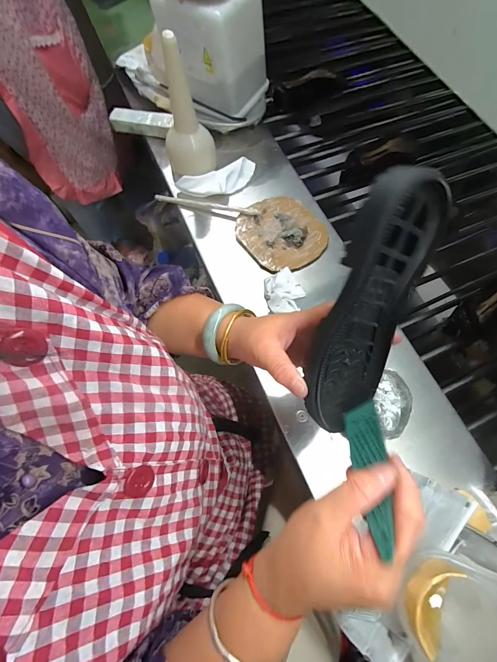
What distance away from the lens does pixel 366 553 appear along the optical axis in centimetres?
15.8

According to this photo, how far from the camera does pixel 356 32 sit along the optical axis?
0.426 metres

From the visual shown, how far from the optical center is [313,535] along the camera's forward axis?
171 mm

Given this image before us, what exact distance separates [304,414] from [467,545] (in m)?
0.254

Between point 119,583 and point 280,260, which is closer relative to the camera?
point 119,583

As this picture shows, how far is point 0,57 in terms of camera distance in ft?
2.497

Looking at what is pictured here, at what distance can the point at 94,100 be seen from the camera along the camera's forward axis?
95.2 cm

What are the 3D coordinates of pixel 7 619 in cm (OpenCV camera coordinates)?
(-12.9, 16.1, 17.9)

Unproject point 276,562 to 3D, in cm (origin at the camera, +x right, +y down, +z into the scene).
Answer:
(2.0, 14.9, 18.4)

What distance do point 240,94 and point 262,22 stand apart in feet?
0.376

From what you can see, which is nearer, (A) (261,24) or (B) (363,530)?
(B) (363,530)

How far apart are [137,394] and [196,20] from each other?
0.642 m

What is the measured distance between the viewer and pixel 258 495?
50.5cm

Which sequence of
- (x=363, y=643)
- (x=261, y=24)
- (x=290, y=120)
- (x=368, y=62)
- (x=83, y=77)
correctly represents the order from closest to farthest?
(x=363, y=643) → (x=368, y=62) → (x=261, y=24) → (x=290, y=120) → (x=83, y=77)

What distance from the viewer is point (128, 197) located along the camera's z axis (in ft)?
4.454

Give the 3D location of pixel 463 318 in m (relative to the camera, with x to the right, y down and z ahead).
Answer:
(0.362, -0.017, 0.460)

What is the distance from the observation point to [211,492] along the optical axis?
0.345 meters

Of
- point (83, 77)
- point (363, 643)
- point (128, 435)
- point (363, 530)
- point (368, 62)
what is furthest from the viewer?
point (83, 77)

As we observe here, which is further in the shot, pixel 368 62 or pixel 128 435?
pixel 368 62

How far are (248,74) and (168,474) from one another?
2.375 ft

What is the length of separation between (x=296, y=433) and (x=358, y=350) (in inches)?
7.92

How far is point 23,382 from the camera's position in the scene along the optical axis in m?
0.214

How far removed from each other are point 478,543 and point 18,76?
122.0 cm
